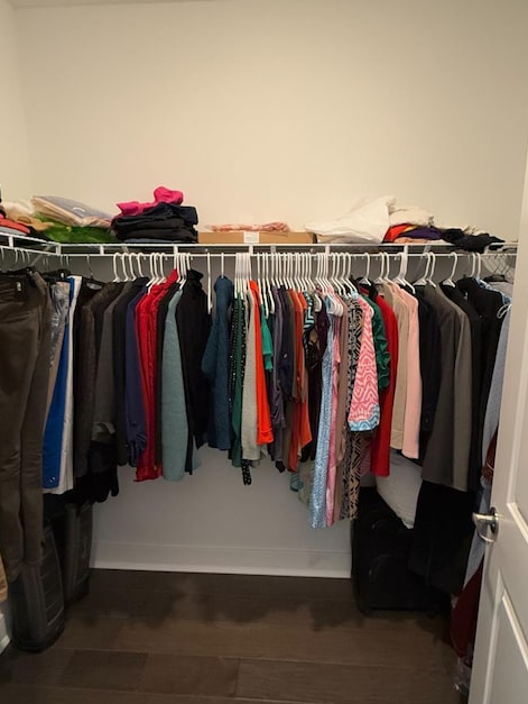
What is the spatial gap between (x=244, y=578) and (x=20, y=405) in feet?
5.10

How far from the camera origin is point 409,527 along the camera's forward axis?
60.6 inches

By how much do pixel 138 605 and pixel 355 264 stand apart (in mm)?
2041

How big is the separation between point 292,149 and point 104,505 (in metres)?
2.14

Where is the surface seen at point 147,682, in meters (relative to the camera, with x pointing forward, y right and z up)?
(1.50, -0.48, -1.36)

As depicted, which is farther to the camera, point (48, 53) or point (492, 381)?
point (48, 53)

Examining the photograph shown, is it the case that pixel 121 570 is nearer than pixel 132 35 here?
No

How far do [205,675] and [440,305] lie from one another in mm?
1768

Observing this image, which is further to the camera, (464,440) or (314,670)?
(314,670)

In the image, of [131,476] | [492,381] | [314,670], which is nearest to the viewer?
[492,381]

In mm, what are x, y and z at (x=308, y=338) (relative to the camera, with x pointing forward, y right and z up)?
(1390, 168, 50)

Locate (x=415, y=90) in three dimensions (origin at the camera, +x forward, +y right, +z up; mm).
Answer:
(1717, 701, 1214)

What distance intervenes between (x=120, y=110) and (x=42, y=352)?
4.25 feet

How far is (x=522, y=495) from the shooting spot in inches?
33.7

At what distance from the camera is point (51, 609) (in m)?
1.63

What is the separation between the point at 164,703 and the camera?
143 cm

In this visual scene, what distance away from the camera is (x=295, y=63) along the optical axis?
1716 millimetres

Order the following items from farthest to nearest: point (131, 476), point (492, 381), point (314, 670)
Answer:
point (131, 476) → point (314, 670) → point (492, 381)

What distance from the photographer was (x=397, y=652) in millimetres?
1614

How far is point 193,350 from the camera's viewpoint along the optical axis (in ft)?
4.75

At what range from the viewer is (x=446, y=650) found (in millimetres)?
1624

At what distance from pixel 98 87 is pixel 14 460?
1.73 meters

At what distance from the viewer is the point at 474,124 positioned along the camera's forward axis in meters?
1.73
